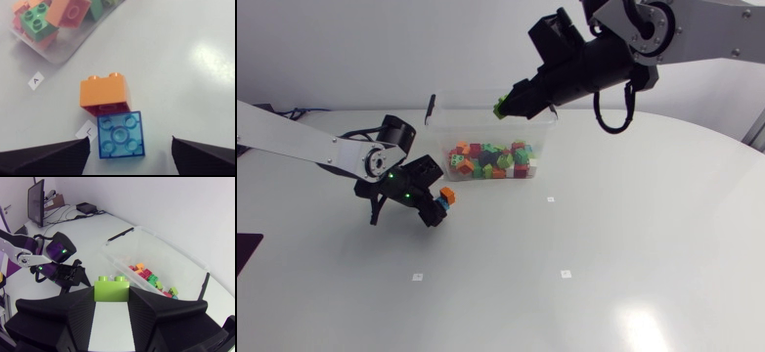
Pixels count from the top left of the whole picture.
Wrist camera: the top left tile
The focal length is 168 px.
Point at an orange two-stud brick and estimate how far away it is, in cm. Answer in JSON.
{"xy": [104, 95], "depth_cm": 10.9}
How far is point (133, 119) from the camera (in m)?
0.11
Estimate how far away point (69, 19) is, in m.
0.13
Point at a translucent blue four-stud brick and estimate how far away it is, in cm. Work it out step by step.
Location: (121, 135)
Edge pixels: (118, 114), (122, 157)
Size in pixels = √((122 - 118)² + (157 - 114)²) = 43 px
Physical size ≈ 3.0 cm
Depth = focal length × physical size / size in pixels = 168 × 3.0 / 43 = 11.7 cm
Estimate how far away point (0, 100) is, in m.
0.16
